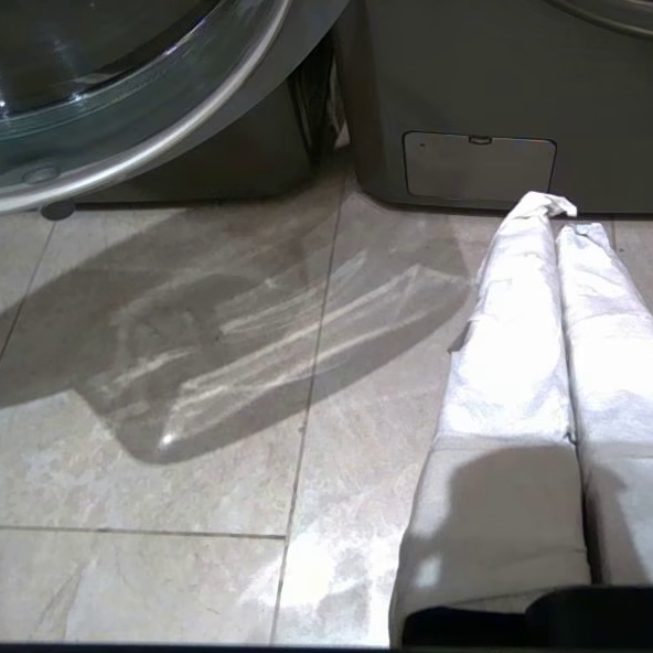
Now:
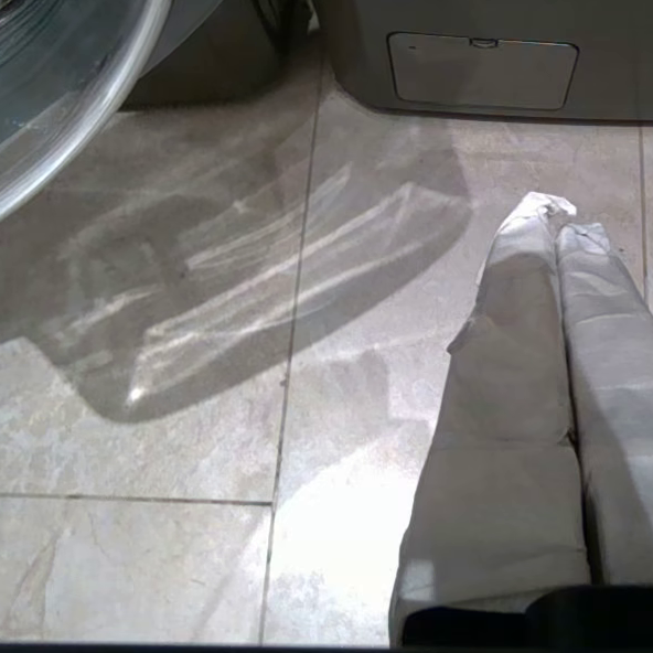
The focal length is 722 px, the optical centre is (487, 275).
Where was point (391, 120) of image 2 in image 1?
[401, 215]
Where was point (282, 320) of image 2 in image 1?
[303, 376]
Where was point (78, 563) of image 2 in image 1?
[101, 592]
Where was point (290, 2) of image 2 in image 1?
[321, 127]
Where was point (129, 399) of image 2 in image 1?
[161, 443]
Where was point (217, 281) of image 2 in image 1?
[247, 344]
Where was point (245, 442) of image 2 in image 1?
[264, 482]
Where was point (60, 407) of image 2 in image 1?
[98, 450]
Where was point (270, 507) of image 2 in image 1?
[284, 541]
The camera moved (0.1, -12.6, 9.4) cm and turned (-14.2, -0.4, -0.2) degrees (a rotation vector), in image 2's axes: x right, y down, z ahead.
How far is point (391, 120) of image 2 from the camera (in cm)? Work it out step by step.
Match in image 1: (401, 215)
Lens distortion: small
Corrected for the turn = (401, 215) rotated by (14.2, 0.4, 0.2) degrees = (402, 27)
Disparity in y = 27 - 120 = -93 px
Pixels from centre = 27 - 275 = -248 px
Depth = (focal length * move down - pixels from centre * move ahead) / disparity = (722 * (-12.6) - (-248) * 9.4) / (-93) = (-9097.2 - (-2331.2)) / (-93) = -6766 / (-93) = 72.8 cm
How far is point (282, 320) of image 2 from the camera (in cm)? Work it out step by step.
Match in image 1: (303, 376)
Lens distortion: small
Corrected for the turn = (303, 376) rotated by (14.2, 0.4, 0.2) degrees = (309, 195)
Disparity in y = 195 - 320 = -125 px
Pixels from centre = 195 - 275 = -80 px
Depth = (focal length * move down - pixels from centre * move ahead) / disparity = (722 * (-12.6) - (-80) * 9.4) / (-125) = (-9097.2 - (-752)) / (-125) = -8345.2 / (-125) = 66.8 cm
